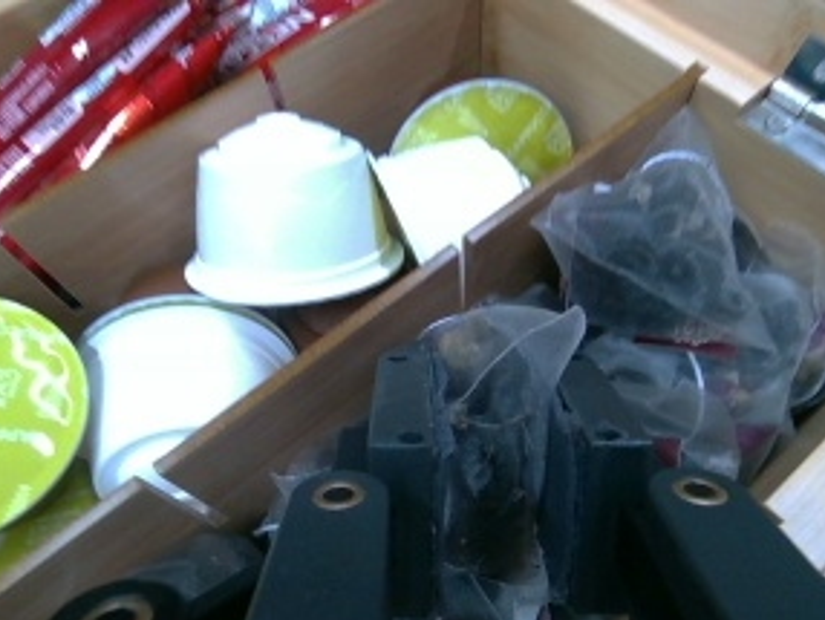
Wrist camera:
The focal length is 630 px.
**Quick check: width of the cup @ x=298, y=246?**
Roughly 4.0 cm.

